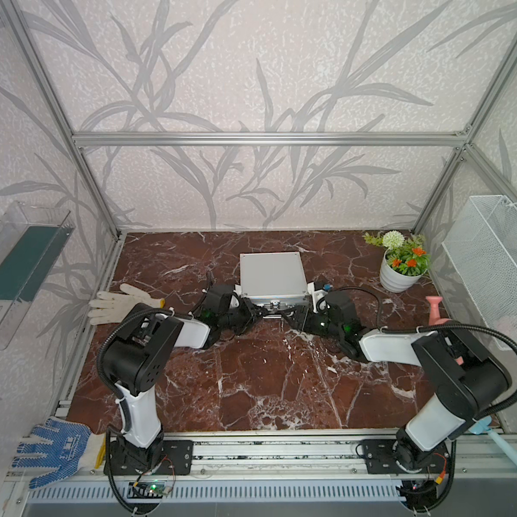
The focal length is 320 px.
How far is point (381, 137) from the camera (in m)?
0.96
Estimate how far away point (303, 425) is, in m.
0.80
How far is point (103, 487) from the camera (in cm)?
71.6
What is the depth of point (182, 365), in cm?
89.9
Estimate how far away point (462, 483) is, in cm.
72.5
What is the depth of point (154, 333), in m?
0.57
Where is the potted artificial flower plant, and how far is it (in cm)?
(404, 260), 94.6 cm
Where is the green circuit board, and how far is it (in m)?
(158, 488), 0.712 m
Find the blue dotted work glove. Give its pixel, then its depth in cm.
(62, 447), 76.5 cm
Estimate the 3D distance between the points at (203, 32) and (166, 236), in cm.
68.1
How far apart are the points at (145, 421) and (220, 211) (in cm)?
78.9
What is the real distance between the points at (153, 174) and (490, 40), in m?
1.00
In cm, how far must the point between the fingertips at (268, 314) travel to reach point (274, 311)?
3.8
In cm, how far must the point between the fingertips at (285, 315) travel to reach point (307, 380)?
18.6
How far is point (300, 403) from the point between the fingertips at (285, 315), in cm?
23.7
